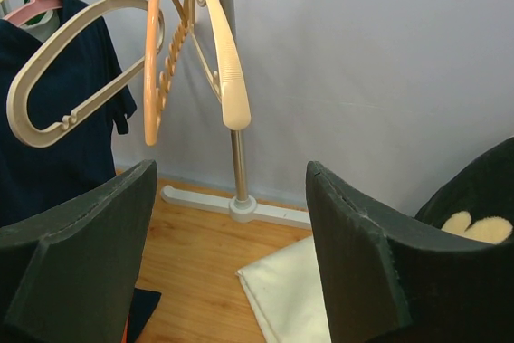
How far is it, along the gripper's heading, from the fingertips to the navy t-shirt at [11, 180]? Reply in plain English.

Approximately 3.8 inches.

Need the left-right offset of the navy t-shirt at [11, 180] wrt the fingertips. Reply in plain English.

8.7 inches left.

